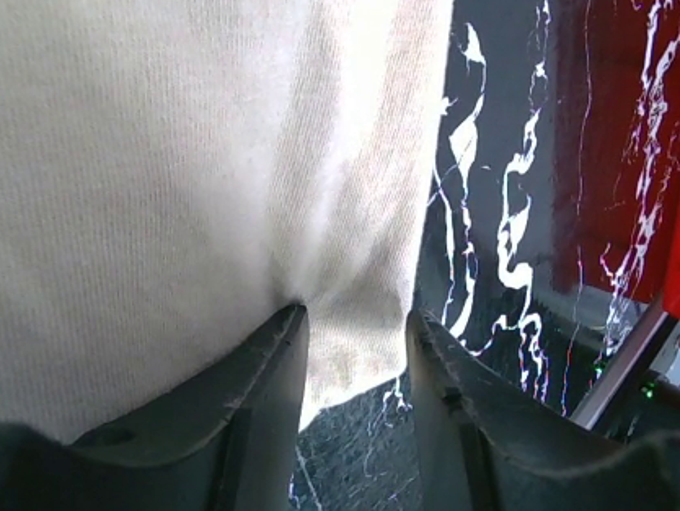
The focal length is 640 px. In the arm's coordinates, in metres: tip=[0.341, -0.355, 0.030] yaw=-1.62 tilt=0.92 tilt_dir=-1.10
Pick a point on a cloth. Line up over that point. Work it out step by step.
Cloth: at (141, 77)
Spot straight below the gripper: (302, 303)
Offset right in the image ≈ -0.037 m
Offset up in the image ≈ 0.061 m
Image right, in the arm's axes = (cos(yaw), sin(yaw)) = (cos(-1.62), sin(-1.62)) = (-0.049, -0.999)
Image up, in the arm's axes = (-sin(yaw), cos(yaw)) = (0.999, -0.049)
Move = offset right × image right + offset up × image up = -0.037 × (-0.049, -0.999) + 0.061 × (0.999, -0.049) = (0.063, 0.034) m
New position = tip + move = (0.341, -0.355) + (0.063, 0.034) = (0.404, -0.321) m
Distance to move = √(0.063² + 0.034²) = 0.072 m
Lined up before the move (within 0.02 m)? 0.072 ≥ 0.02, so no
